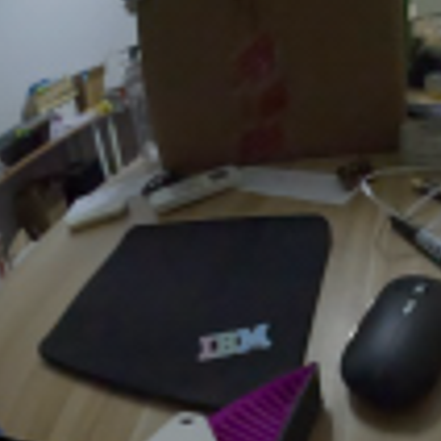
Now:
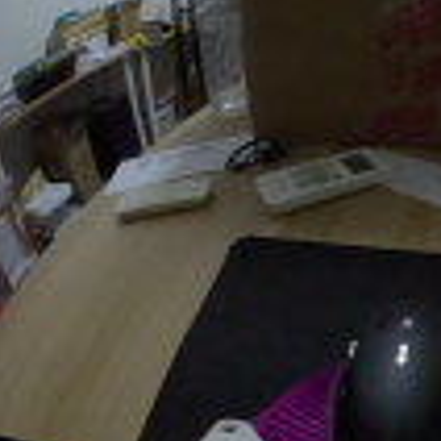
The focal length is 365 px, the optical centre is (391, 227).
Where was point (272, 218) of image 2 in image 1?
[158, 216]
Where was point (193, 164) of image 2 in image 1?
[122, 193]
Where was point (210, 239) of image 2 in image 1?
[118, 233]
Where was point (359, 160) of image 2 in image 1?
[221, 173]
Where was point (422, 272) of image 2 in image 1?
[229, 231]
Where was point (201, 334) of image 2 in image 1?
[96, 277]
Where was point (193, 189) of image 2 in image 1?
[114, 205]
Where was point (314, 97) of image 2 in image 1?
[195, 133]
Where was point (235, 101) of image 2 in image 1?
[157, 148]
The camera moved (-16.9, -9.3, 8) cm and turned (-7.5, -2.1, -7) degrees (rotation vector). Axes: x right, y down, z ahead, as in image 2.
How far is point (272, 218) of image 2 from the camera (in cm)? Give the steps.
Match in image 1: (158, 216)
Lens distortion: too large to triangulate
Estimated depth ~ 31.8 cm
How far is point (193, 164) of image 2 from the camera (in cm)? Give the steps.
Match in image 1: (122, 193)
Lens distortion: too large to triangulate
Estimated depth ~ 39.6 cm
